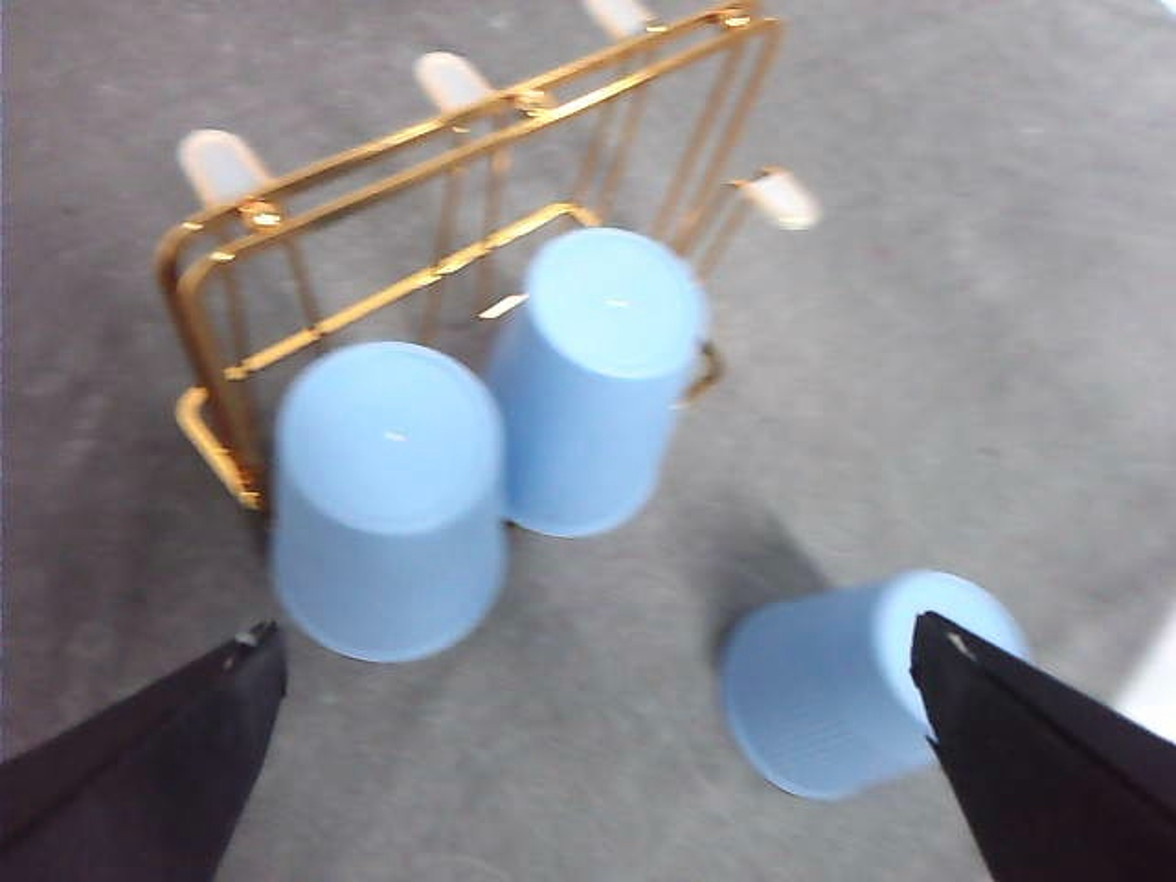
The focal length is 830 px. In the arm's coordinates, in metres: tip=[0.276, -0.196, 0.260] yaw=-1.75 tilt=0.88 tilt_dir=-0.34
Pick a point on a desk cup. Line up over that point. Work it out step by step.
Desk cup: pixel (855, 689)
Where the gripper would land: (488, 809)
Offset right in the image ≈ 0.118 m
Offset up in the image ≈ 0.032 m
Image right, in the arm's axes = (cos(yaw), sin(yaw)) = (cos(-1.75), sin(-1.75)) = (-0.178, -0.984)
Image up, in the arm's axes = (-sin(yaw), cos(yaw)) = (0.984, -0.178)
Move = offset right · image right + offset up · image up = 0.118 · (-0.178, -0.984) + 0.032 · (0.984, -0.178) = (0.010, -0.122) m
New position = tip + move = (0.276, -0.196) + (0.010, -0.122) = (0.286, -0.318) m
Length of the move = √(0.010² + (-0.122)²) = 0.122 m
Lined up already (within 0.02 m)? 0.122 ≥ 0.02, so no
